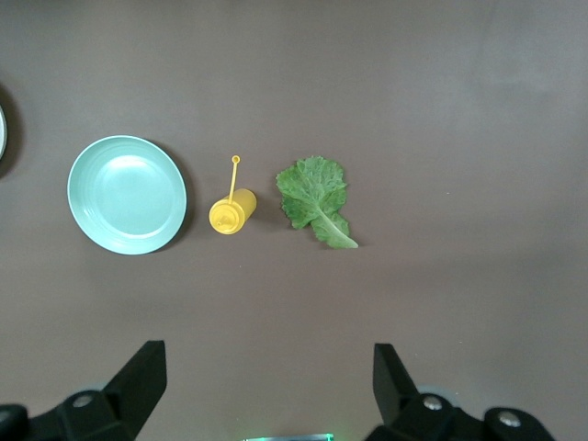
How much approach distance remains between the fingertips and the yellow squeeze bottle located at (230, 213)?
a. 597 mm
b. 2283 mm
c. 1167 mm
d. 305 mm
d. 305 mm
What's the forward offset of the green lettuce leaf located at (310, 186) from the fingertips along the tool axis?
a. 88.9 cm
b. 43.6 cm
b. 43.6 cm
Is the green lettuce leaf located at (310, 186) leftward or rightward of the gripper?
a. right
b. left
a. right
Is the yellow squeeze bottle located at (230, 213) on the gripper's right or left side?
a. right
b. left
b. left
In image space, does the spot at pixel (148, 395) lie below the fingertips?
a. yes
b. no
a. yes
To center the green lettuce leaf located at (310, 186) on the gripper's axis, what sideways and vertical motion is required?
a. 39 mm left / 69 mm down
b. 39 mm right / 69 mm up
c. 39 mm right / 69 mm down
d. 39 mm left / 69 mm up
b. 39 mm right / 69 mm up
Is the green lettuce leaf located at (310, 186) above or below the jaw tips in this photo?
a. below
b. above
b. above
